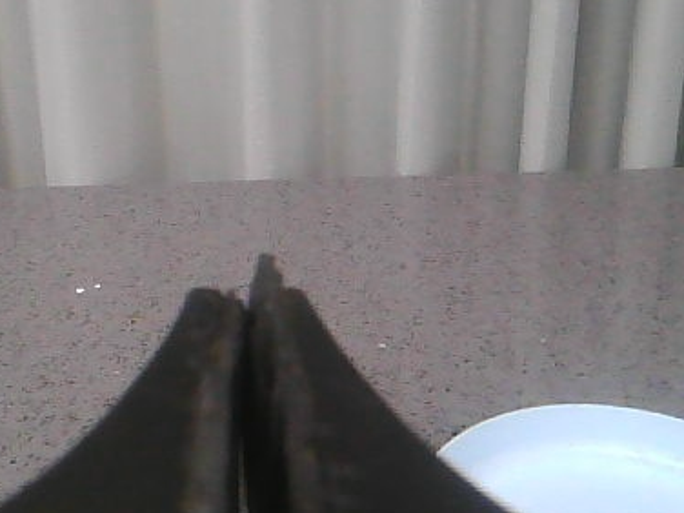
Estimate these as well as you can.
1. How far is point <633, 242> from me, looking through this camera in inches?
Around 26 inches.
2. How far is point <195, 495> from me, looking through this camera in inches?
Around 3 inches.
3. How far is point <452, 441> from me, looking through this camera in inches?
Around 17 inches.
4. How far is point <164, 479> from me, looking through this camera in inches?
Around 3 inches.
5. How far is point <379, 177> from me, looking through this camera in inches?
Around 31 inches.
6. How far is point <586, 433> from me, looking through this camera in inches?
Around 18 inches.
